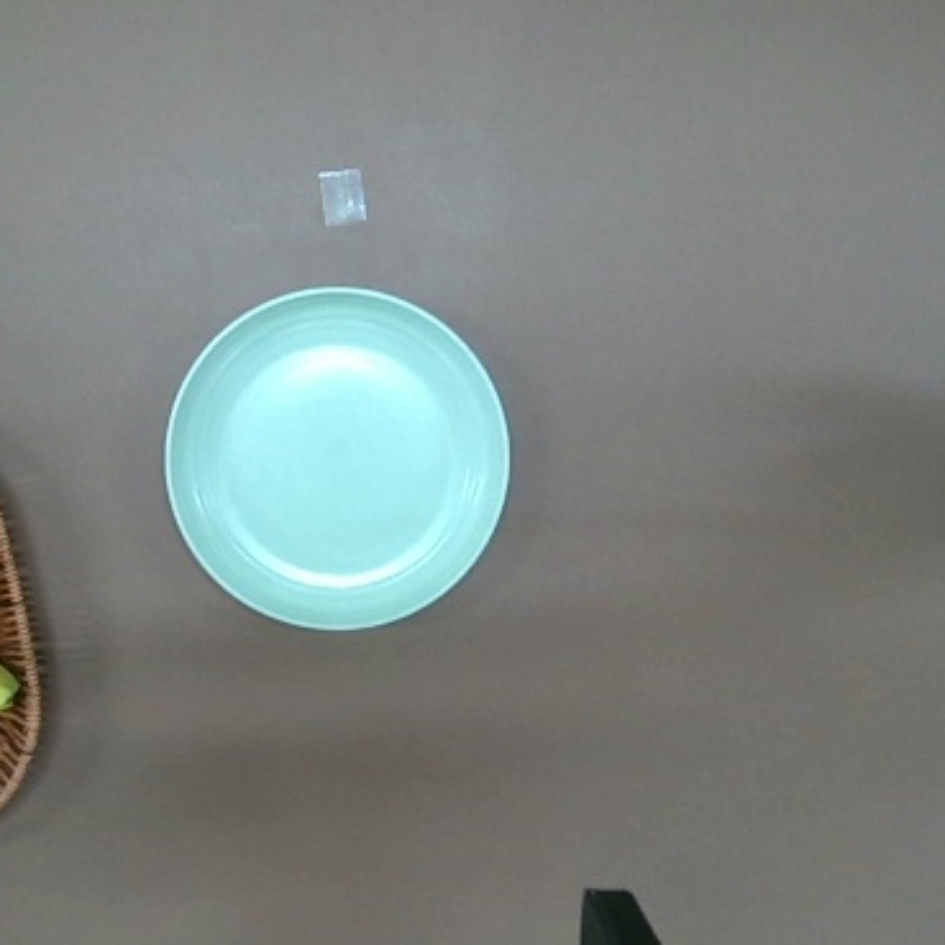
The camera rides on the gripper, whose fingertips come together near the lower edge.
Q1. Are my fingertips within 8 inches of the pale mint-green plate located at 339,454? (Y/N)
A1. N

